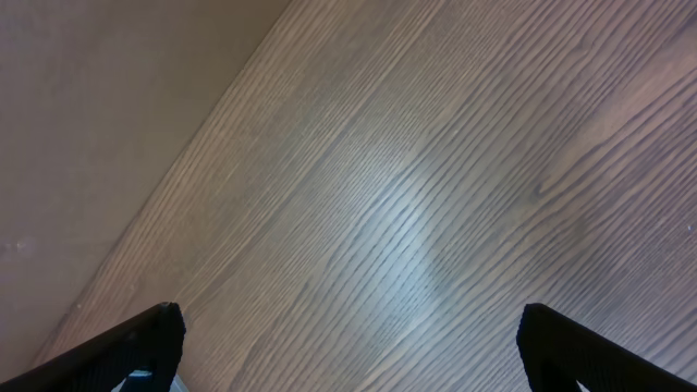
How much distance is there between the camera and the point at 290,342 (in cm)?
42.6

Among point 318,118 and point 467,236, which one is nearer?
point 467,236

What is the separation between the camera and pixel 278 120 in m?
0.451

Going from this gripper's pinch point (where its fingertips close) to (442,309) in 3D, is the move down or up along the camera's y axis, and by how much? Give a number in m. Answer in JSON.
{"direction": "down", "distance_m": 0.088}

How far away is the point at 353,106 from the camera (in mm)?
423

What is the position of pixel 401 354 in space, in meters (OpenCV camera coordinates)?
(0.061, 0.175, 0.386)

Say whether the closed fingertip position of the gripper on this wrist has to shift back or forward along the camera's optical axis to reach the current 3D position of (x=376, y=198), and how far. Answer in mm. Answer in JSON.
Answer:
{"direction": "forward", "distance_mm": 312}

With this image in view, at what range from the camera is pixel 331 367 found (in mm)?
408

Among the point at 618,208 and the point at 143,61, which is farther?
the point at 143,61

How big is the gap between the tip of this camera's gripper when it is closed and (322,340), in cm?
34.8

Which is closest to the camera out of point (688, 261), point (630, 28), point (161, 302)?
point (688, 261)

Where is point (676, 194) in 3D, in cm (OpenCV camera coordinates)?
(30.6, 0.0, 32.3)

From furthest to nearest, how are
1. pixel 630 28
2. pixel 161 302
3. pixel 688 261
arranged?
pixel 161 302 → pixel 630 28 → pixel 688 261

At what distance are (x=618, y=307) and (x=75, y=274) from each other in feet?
2.171

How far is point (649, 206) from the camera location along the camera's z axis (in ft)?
1.078

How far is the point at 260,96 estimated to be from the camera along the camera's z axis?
1.512 feet

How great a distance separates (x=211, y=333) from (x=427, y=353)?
0.902 ft

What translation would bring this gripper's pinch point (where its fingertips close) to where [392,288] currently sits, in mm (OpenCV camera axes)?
(53, 69, 299)

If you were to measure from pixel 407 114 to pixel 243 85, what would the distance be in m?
0.225

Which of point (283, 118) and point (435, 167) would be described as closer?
point (435, 167)

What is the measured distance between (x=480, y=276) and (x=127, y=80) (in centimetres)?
42.1

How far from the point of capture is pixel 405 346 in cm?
38.6

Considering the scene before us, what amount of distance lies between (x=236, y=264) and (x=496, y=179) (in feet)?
1.073

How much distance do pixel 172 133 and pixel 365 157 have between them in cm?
25.5

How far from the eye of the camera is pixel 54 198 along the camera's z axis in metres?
0.392

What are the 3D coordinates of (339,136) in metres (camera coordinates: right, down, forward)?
(-0.007, -0.070, 0.425)

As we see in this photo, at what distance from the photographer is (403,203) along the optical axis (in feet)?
1.304
